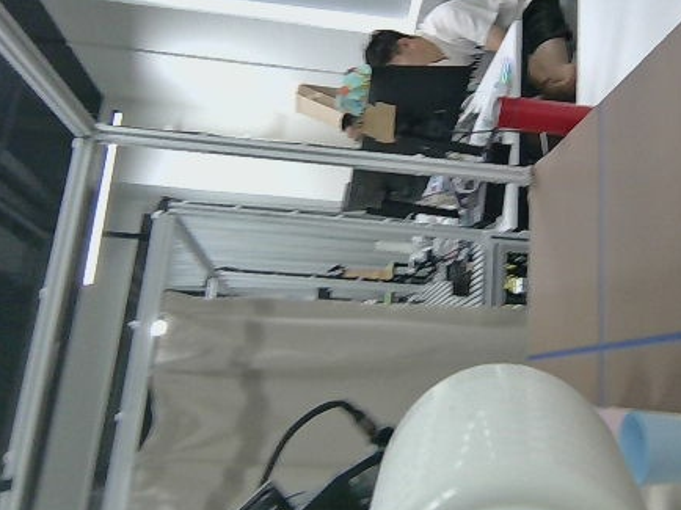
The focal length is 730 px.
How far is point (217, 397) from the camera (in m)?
1.920
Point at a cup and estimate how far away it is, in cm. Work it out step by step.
Pixel: (670, 448)
Opposite edges: (667, 413), (667, 482)
Apparent size = 482 - 413 = 69 px
Real size ~ 6.9 cm
Depth = focal length * real size / apparent size = 730 * 6.9 / 69 = 73.0 cm
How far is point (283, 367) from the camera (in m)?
1.960
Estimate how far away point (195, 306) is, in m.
1.967
